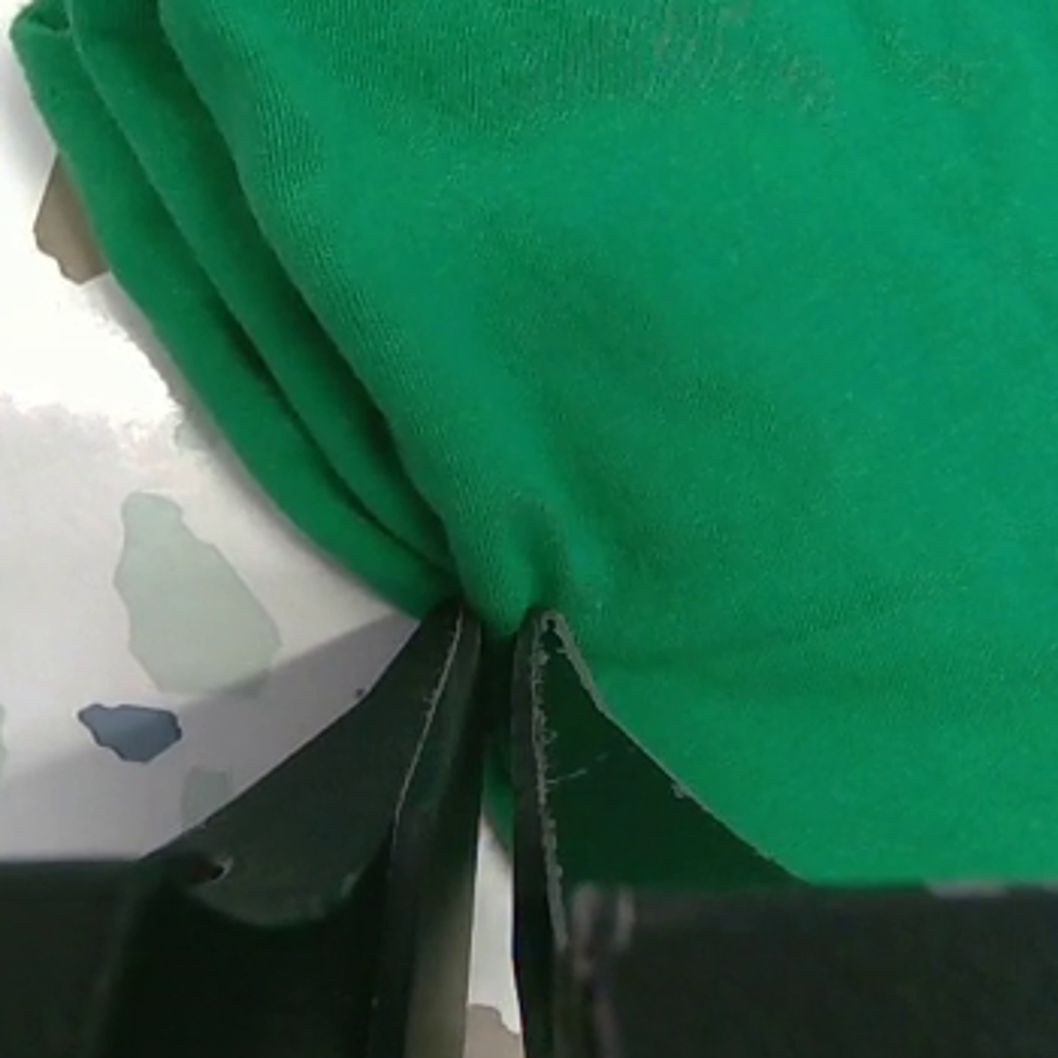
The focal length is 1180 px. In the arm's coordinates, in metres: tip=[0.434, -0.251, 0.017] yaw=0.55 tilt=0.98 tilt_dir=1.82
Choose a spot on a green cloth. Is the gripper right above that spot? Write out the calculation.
Green cloth: at (742, 185)
Going straight down, the gripper lands at: (498, 630)
Gap right in the image ≈ 0.031 m
Gap up in the image ≈ 0.058 m
Image right, in the arm's axes = (cos(yaw), sin(yaw)) = (cos(0.55), sin(0.55)) = (0.853, 0.523)
Image up, in the arm's axes = (-sin(yaw), cos(yaw)) = (-0.523, 0.853)
Move = gap right × image right + gap up × image up = 0.031 × (0.853, 0.523) + 0.058 × (-0.523, 0.853) = (-0.004, 0.066) m
Target = tip + move = (0.434, -0.251) + (-0.004, 0.066) = (0.430, -0.185) m
Length of the move = √((-0.004)² + 0.066²) = 0.066 m
Lined up (within 0.02 m)? 0.066 ≥ 0.02, so no
